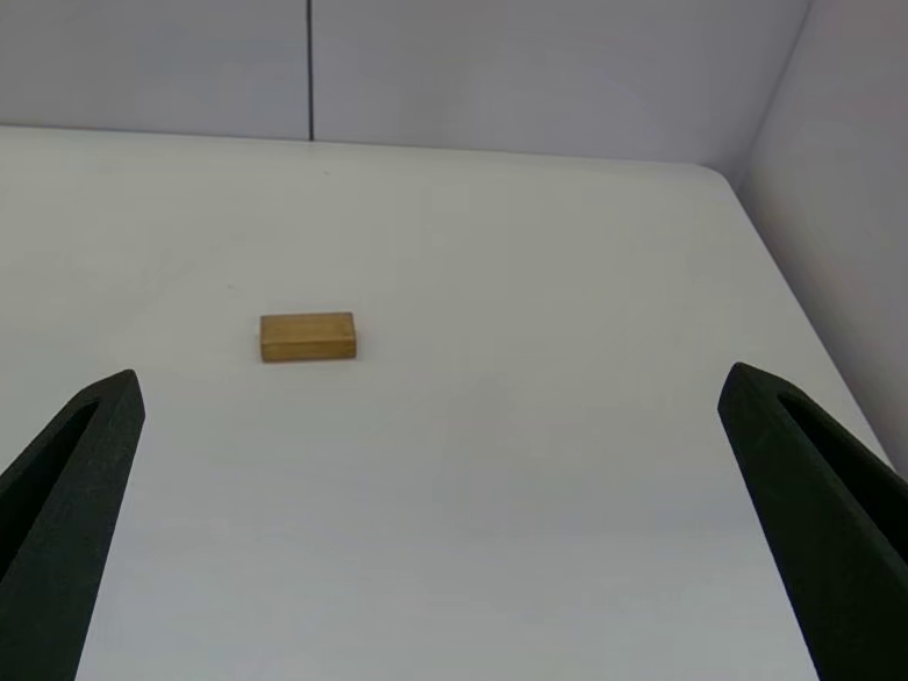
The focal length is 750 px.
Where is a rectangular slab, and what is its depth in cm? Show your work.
Location: (309, 336)
Edge pixels: (259, 339), (354, 335)
Size in pixels = √((354 - 259)² + (339 - 335)²) = 95 px
Physical size ≈ 5.7 cm
Distance = focal length × physical size / size in pixels = 750 × 5.7 / 95 = 45.0 cm
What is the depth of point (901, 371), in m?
0.449
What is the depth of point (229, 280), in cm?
51.5
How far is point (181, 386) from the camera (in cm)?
43.8
